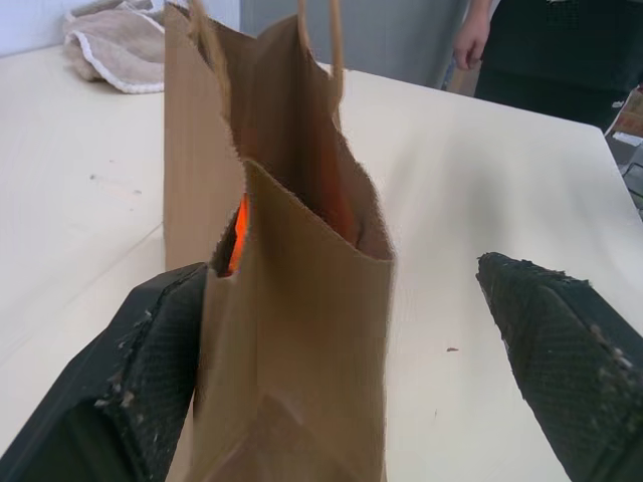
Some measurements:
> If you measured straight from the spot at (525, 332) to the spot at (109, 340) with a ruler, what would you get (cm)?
Estimated: 7.8 centimeters.
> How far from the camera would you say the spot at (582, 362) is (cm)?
About 6.5 centimeters.
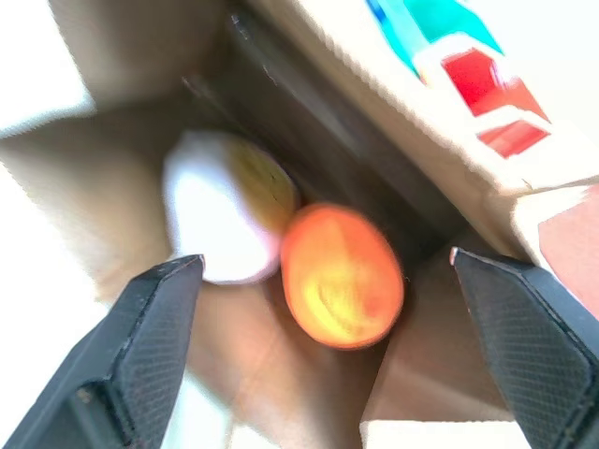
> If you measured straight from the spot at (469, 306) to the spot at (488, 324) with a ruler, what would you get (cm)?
Estimated: 1.1 centimeters.
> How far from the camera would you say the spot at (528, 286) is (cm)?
About 7.1 centimeters.
